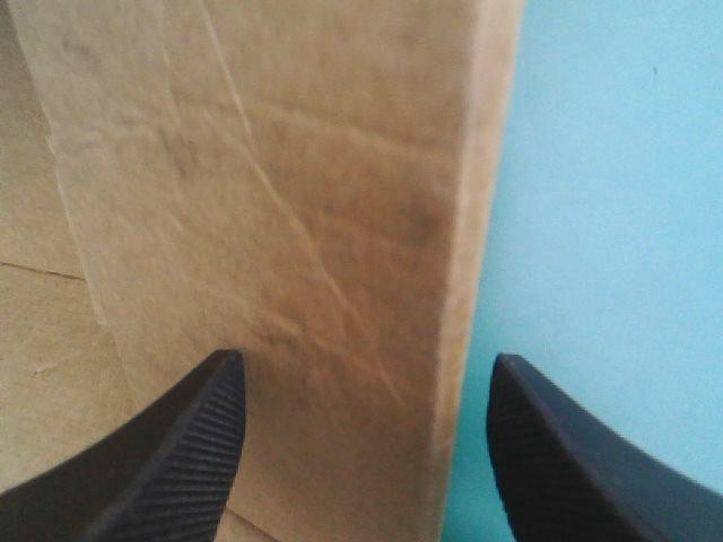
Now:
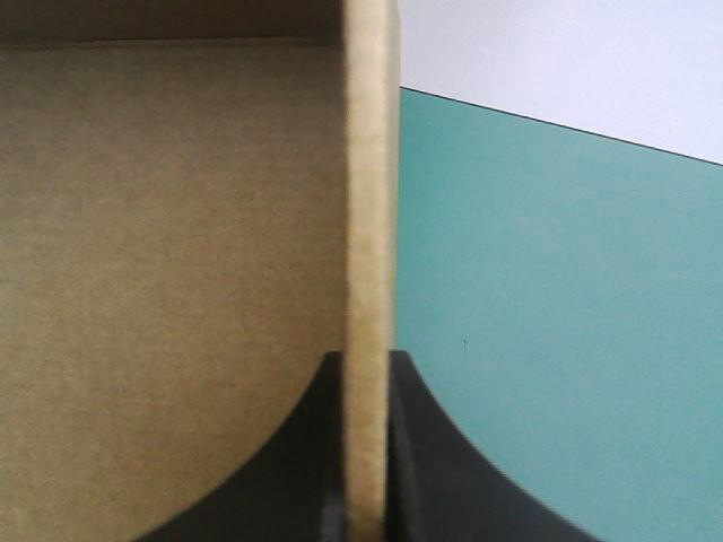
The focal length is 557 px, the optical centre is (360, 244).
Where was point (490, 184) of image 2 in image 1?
out of view
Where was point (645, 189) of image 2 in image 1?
out of view
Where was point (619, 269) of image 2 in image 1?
out of view
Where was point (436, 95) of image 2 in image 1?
out of view
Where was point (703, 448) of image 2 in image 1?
out of view
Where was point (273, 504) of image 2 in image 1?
on the gripper
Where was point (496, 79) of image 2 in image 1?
out of view
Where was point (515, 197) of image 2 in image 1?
out of view
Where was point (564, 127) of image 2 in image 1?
out of view
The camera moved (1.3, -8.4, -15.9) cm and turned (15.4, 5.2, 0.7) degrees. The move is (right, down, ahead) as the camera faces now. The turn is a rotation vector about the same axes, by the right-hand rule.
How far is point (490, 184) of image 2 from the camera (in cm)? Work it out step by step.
In image 1: out of view, so can't triangulate
Depth ≈ 47.6 cm
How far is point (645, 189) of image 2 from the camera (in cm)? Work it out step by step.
In image 1: out of view, so can't triangulate
Depth ≈ 45.6 cm
